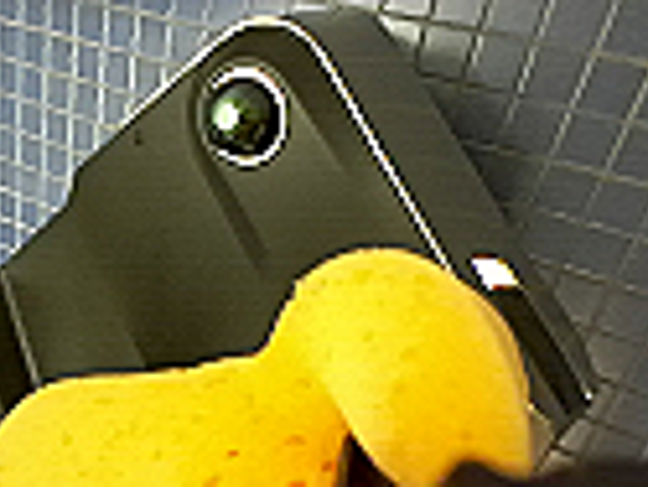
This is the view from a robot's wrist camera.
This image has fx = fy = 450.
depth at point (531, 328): 25.9 cm
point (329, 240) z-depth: 25.2 cm
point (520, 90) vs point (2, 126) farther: Point (2, 126)
